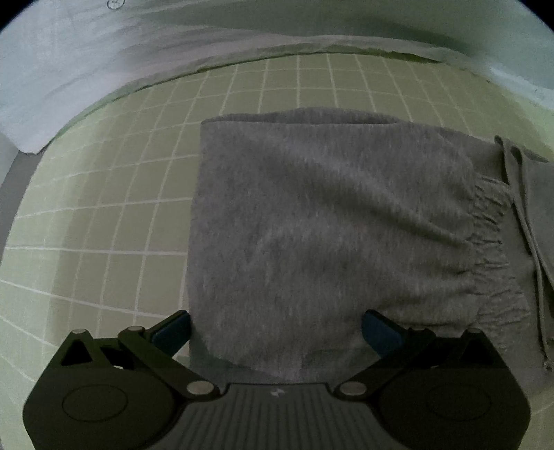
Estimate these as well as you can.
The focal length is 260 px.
### Estimate how far from the lens pixel (173, 213) is. (Unit: centimeters) Tell me briefly.
Roughly 18.5 cm from the viewpoint.

### What's the distance to the green checked sheet at (103, 207) from the camera position, in centimeters? Tell me briefly.
About 19.6 cm from the camera.

### Locate a grey knit garment and estimate the distance from the camera (centimeters).
(329, 221), 13.9 cm

### How far from the camera would you say pixel (270, 27) is, in centimeters? Tell me briefly.
Roughly 25.3 cm.

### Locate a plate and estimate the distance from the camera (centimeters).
No plate in view, so I can't say.

